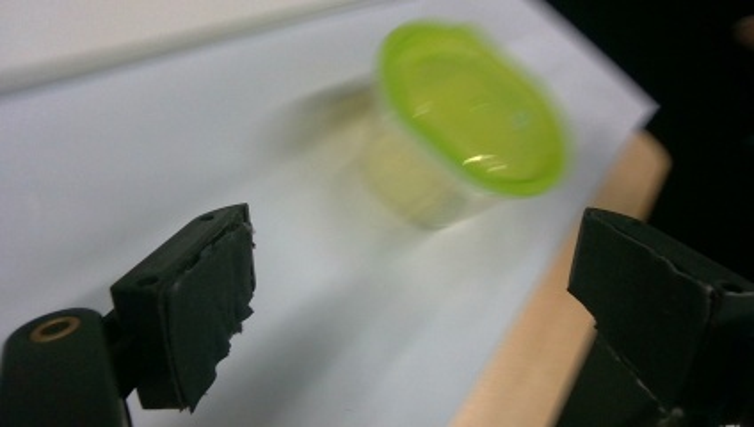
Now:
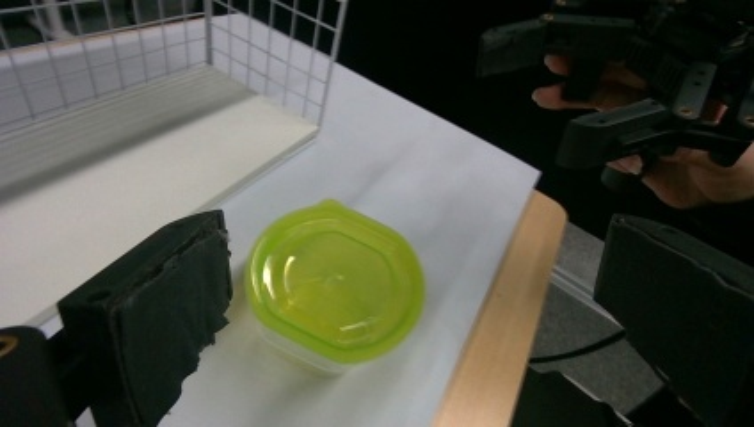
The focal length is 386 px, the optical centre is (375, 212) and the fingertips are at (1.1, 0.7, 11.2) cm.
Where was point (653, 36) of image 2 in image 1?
out of view
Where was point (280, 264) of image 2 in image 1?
[416, 70]
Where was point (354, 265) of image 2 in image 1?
[491, 106]
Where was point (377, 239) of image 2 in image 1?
[518, 91]
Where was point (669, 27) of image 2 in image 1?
out of view
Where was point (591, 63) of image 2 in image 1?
out of view
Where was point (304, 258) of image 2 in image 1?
[442, 77]
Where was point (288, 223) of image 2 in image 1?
[429, 32]
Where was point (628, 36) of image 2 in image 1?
out of view
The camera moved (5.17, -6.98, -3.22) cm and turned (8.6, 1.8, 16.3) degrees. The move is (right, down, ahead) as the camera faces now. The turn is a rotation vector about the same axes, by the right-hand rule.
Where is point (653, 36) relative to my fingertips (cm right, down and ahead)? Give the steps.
Match in image 1: out of view, so can't triangulate
Depth by eye ≈ 19.5 cm
Right of the camera ≈ 14.2 cm
Down from the camera ≈ -9.0 cm
Offset = (right, down, depth) − fingertips = (14.2, -9.0, 19.5) − (1.1, 0.7, 11.2) = (13.1, -9.7, 8.3) cm
Between the fingers? no
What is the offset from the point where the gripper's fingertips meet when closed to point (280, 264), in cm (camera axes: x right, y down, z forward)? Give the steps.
Match in image 1: (416, 70)
Lens distortion: small
With the camera's turn undone = (416, 70) rotated by (-8.6, -1.8, -16.3) degrees = (371, 128)
Shift in y = 128 − 264 = -136 px
Pixels from centre = 128 − 212 = -84 px
Depth = (focal length × move down − pixels from centre × move ahead) ÷ shift = (386 × (-6.98) − (-84) × (-3.22)) ÷ (-136) = (-2694.28 − 270.48) ÷ (-136) = -2964.76 ÷ (-136) = 21.8 cm
Right of the camera = (x − centre x) × depth ÷ focal length = (280 − 375) × 21.8 ÷ 386 = -5.4 cm
Down from the camera = (y − centre y) × depth ÷ focal length = (264 − 212) × 21.8 ÷ 386 = 2.9 cm
Offset = (right, down, depth) − fingertips = (-5.4, 2.9, 21.8) − (1.1, 0.7, 11.2) = (-6.5, 2.2, 10.6) cm
Between the fingers? no
